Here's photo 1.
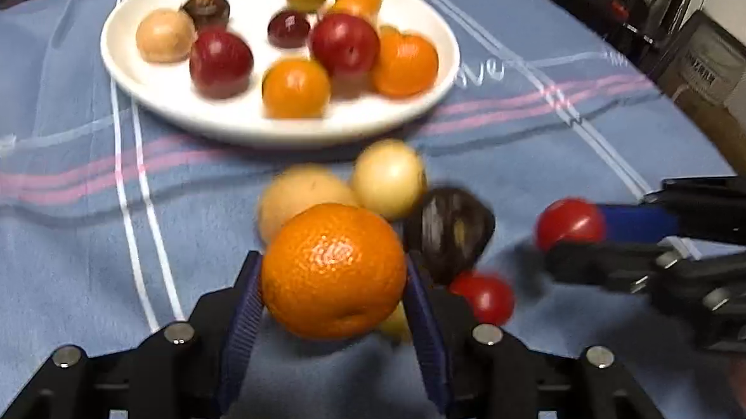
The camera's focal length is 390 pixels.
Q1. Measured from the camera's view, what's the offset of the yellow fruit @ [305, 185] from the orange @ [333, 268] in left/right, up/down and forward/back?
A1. 0.012 metres to the left, then 0.018 metres up, then 0.064 metres forward.

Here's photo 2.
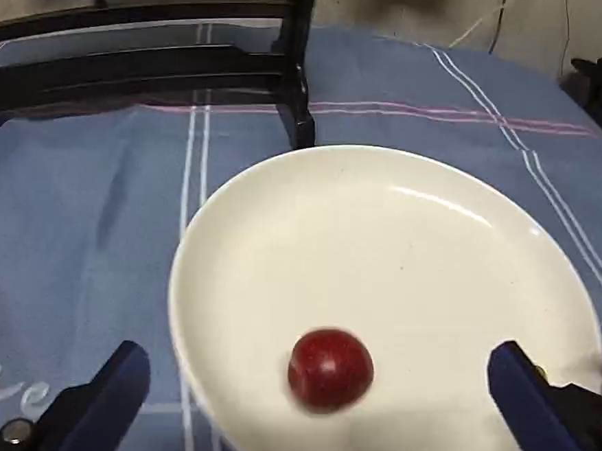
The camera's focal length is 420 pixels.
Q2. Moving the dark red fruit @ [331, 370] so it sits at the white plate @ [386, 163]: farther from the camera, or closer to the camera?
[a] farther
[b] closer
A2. [a] farther

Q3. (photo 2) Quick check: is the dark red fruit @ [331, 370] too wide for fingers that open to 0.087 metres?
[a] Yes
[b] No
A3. [b] No

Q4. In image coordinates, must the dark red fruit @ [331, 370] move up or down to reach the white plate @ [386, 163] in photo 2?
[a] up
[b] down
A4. [a] up

